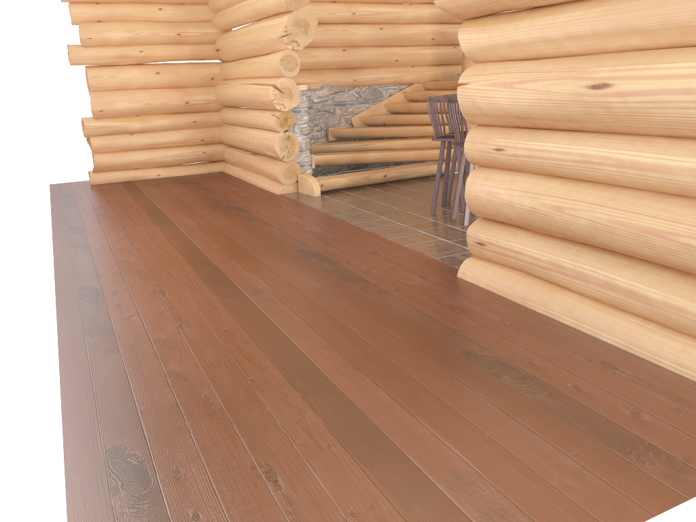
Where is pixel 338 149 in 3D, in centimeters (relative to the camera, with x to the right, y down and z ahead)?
(-15, -179, 969)

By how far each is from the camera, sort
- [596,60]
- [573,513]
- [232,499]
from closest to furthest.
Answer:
1. [573,513]
2. [232,499]
3. [596,60]

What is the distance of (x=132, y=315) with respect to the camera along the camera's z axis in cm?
434

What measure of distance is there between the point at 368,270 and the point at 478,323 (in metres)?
1.40

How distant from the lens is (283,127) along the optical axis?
8518 mm

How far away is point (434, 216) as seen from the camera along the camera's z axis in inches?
273

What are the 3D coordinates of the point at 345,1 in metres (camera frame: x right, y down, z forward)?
(-0.04, -4.21, 9.79)

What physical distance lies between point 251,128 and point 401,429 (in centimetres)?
787

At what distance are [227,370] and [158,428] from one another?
62cm

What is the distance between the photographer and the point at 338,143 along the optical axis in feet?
32.4

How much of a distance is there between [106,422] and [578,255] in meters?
2.90

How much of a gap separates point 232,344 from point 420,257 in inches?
85.8

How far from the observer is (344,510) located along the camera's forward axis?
227 centimetres

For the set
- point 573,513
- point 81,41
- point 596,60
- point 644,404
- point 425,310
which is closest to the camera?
point 573,513

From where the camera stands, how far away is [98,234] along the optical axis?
270 inches

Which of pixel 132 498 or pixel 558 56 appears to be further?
pixel 558 56

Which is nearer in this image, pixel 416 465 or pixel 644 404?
pixel 416 465

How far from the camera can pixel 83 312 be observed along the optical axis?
14.5ft

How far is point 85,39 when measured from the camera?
32.3ft

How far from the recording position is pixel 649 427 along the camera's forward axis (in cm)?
270

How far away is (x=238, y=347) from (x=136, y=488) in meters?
1.34

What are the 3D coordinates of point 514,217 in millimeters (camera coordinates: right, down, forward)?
(1174, -308, 4240)

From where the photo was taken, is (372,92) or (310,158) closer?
(310,158)
